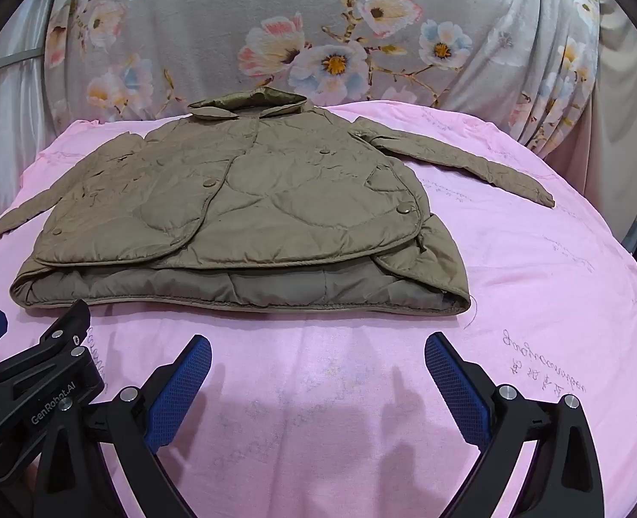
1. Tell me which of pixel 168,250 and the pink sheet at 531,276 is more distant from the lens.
It's the pink sheet at 531,276.
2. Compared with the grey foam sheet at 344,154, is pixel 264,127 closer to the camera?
There isn't a grey foam sheet in this view.
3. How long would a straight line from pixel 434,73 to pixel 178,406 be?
Looks like 856 millimetres.
